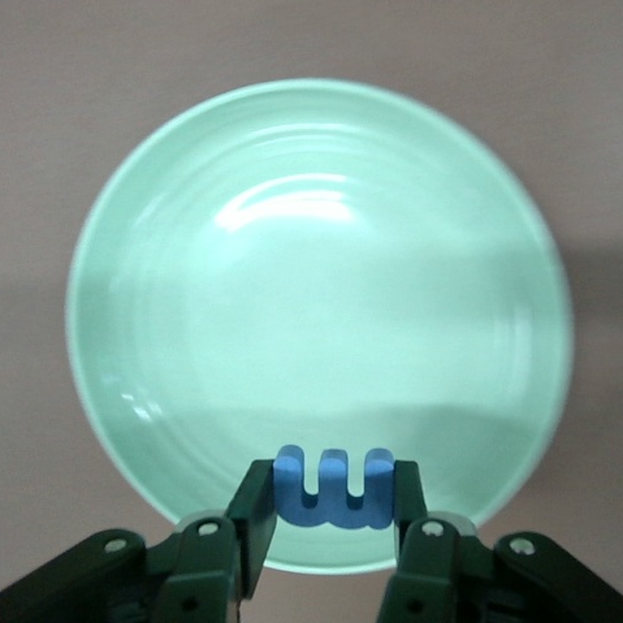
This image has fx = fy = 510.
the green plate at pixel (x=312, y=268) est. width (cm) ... 19.4
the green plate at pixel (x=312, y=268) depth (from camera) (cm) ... 21.3
